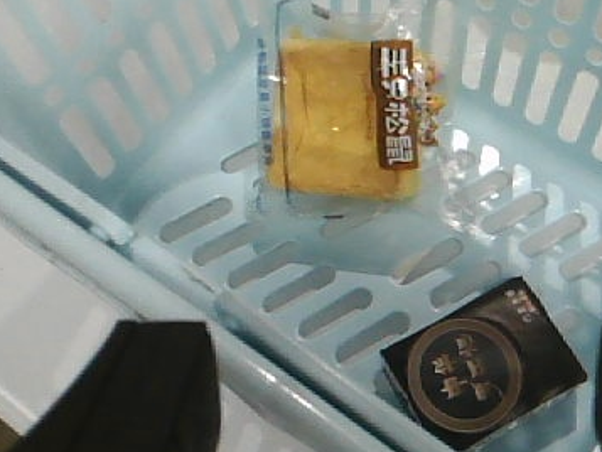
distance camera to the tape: not in this picture
